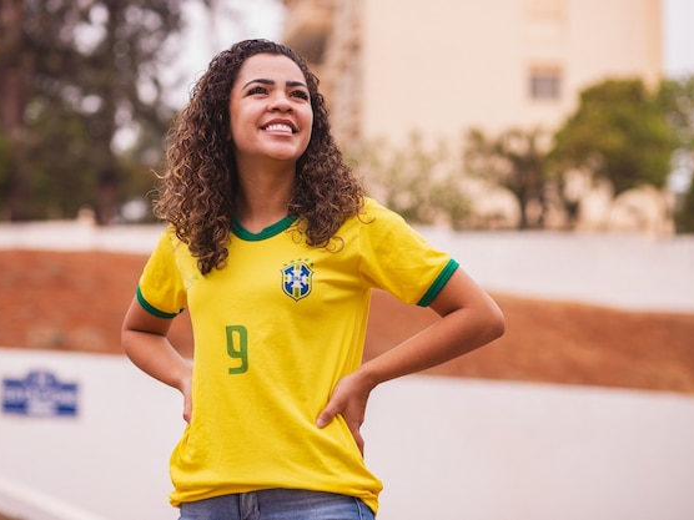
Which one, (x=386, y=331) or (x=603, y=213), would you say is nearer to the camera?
(x=386, y=331)

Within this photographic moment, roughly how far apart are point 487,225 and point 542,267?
4277 mm

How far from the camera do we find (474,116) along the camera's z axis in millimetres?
26803

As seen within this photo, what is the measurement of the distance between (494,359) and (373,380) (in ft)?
33.0

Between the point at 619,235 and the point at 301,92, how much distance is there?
56.9 feet

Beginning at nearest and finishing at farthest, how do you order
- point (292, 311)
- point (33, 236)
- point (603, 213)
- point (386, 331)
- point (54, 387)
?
point (292, 311) → point (54, 387) → point (386, 331) → point (33, 236) → point (603, 213)

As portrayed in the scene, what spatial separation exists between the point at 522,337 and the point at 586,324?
163 centimetres

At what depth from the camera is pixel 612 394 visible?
19.4ft

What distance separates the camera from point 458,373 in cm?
1135

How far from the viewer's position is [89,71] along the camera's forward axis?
20.3m

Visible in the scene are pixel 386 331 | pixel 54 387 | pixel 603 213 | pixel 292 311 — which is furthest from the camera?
pixel 603 213

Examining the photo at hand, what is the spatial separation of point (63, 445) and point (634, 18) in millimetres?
26012

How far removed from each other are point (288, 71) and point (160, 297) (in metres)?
0.66

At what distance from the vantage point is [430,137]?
26248 mm

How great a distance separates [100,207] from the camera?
23231 mm

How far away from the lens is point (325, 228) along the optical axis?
197 centimetres

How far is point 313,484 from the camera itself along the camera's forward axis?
1.86 m

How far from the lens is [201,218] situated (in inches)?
81.2

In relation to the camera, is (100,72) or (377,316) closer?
(377,316)

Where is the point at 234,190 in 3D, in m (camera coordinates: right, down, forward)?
(-0.28, -0.17, 2.21)

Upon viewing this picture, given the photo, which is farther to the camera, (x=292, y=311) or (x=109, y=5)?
(x=109, y=5)

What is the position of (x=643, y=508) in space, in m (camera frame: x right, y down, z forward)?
(1.88, 1.58, 5.74)

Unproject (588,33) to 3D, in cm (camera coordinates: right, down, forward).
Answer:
(743, -699, 2781)
